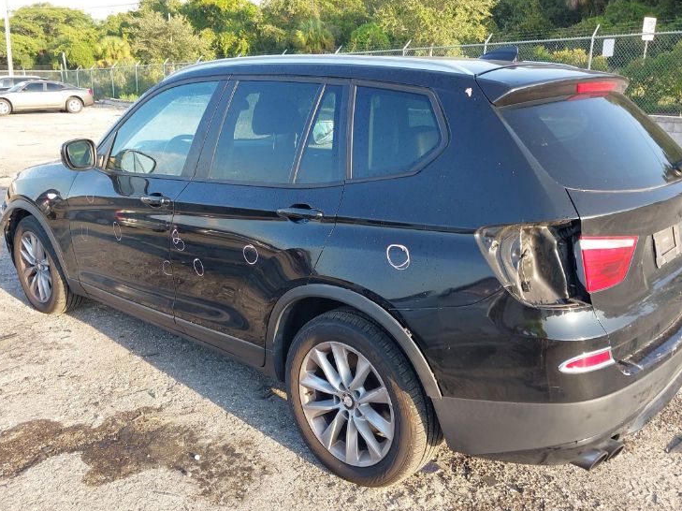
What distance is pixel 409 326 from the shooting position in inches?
99.7

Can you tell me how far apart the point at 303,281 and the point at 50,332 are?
269 cm

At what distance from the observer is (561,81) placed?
107 inches

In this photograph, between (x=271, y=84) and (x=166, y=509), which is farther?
(x=271, y=84)

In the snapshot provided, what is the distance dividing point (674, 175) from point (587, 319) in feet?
3.11

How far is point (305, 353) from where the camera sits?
2.97 m

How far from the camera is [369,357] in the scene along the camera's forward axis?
8.85 feet

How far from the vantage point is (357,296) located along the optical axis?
266 cm

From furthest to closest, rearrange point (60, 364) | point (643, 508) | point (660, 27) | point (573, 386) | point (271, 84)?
1. point (660, 27)
2. point (60, 364)
3. point (271, 84)
4. point (643, 508)
5. point (573, 386)

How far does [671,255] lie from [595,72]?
91cm

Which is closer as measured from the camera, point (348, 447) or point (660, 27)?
point (348, 447)

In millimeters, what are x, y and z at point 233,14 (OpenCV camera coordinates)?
(-9436, -21119, 56021)

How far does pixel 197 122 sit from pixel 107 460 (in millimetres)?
1869

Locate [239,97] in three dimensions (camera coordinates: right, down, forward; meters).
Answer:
(-0.55, -0.86, 3.47)

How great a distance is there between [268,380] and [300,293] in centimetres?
122

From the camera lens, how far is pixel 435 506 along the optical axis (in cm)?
279

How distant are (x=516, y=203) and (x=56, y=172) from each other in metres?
3.50

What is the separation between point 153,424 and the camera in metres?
3.46

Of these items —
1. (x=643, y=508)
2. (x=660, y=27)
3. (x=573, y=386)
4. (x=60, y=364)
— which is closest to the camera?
(x=573, y=386)

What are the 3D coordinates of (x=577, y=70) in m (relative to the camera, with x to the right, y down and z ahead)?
(1.11, -0.87, 3.04)

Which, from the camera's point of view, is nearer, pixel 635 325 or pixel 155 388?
pixel 635 325

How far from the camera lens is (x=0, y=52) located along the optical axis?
6764 centimetres

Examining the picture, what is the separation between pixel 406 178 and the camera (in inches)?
103
